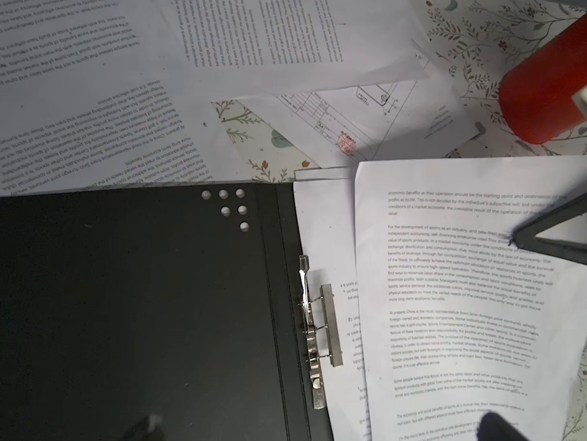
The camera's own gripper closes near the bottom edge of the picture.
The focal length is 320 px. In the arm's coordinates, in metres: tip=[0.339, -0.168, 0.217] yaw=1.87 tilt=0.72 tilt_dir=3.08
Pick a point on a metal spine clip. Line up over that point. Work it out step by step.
Metal spine clip: pixel (324, 300)
Where the gripper would land: (249, 358)
Error right in the image ≈ 0.065 m
Error up in the image ≈ 0.048 m
Image right, in the arm's axes = (cos(yaw), sin(yaw)) = (cos(1.87), sin(1.87)) = (-0.295, 0.956)
Image up, in the arm's axes = (-sin(yaw), cos(yaw)) = (-0.956, -0.295)
Move = error right × image right + error up × image up = 0.065 × (-0.295, 0.956) + 0.048 × (-0.956, -0.295) = (-0.065, 0.048) m
New position = tip + move = (0.339, -0.168) + (-0.065, 0.048) = (0.274, -0.120) m
Length of the move = √((-0.065)² + 0.048²) = 0.081 m
Lined up before moving (within 0.02 m)? 0.081 ≥ 0.02, so no
